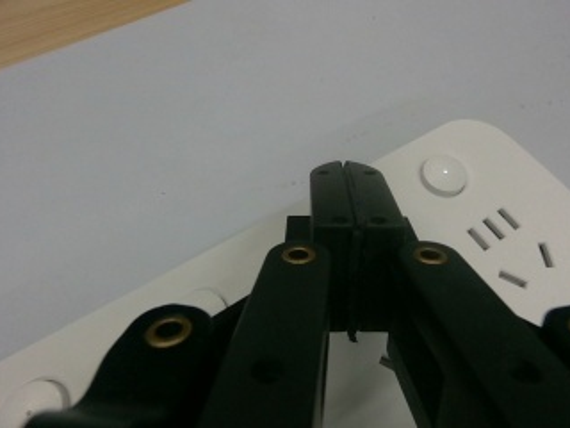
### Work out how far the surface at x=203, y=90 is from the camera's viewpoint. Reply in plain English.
The camera is separated from the surface at x=203, y=90 by 193 mm.

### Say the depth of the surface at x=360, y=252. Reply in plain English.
The distance from the camera to the surface at x=360, y=252 is 77 mm.

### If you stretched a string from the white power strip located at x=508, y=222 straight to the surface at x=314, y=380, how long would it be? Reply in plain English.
A string stretched from the white power strip located at x=508, y=222 to the surface at x=314, y=380 would measure 93 mm.

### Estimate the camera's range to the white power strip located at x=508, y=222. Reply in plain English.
Seen from the camera, the white power strip located at x=508, y=222 lies at a depth of 113 mm.

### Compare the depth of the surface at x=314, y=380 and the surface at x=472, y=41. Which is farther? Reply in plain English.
Comparing the surface at x=472, y=41 and the surface at x=314, y=380, the more distant object is the surface at x=472, y=41.

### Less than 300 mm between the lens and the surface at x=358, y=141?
yes

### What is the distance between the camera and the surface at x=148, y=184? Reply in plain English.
The camera's distance to the surface at x=148, y=184 comes out to 165 mm.

